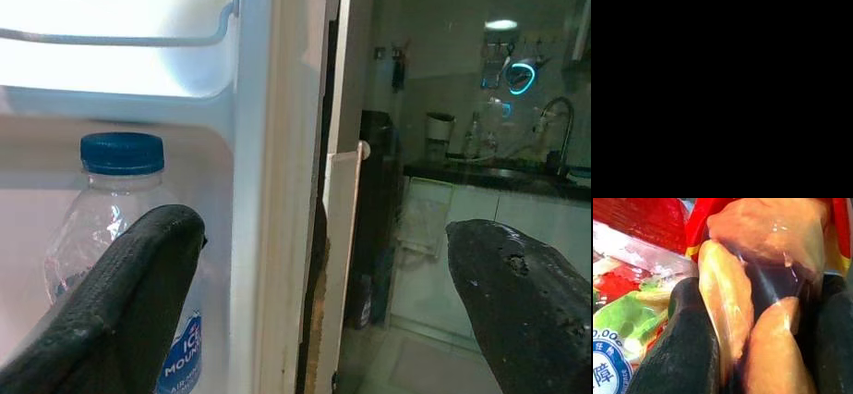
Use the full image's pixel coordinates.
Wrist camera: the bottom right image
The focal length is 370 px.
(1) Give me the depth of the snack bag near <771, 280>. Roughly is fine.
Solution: The camera is 0.07 metres from the snack bag near <771, 280>.
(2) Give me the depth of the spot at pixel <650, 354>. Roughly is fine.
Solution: The camera is 0.07 metres from the spot at pixel <650, 354>.
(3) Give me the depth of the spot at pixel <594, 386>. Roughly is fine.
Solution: The camera is 0.11 metres from the spot at pixel <594, 386>.
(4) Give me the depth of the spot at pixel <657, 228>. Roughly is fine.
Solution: The camera is 0.11 metres from the spot at pixel <657, 228>.
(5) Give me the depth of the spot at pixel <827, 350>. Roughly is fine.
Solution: The camera is 0.07 metres from the spot at pixel <827, 350>.
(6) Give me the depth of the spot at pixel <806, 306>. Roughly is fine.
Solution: The camera is 0.07 metres from the spot at pixel <806, 306>.
